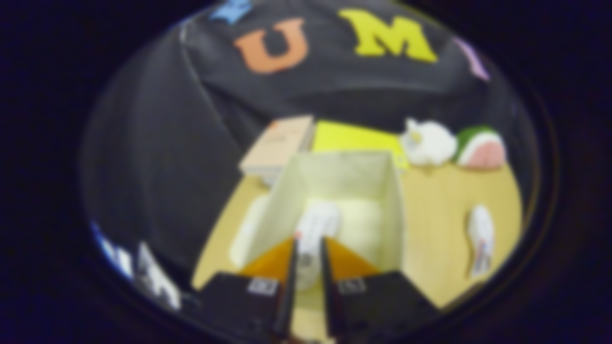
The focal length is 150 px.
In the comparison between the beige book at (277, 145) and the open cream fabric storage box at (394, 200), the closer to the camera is the open cream fabric storage box.
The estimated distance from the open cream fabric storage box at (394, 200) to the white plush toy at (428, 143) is 261 millimetres.
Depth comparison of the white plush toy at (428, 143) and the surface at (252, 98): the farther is the surface at (252, 98).
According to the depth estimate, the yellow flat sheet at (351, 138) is 409 millimetres from the camera.
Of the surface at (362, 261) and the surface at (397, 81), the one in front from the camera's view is the surface at (362, 261).
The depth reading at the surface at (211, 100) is 547 millimetres.
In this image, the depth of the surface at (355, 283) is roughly 64 millimetres.
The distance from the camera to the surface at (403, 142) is 385 millimetres.
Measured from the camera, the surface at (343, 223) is 315 millimetres away.
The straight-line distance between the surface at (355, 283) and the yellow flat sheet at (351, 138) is 404 millimetres.
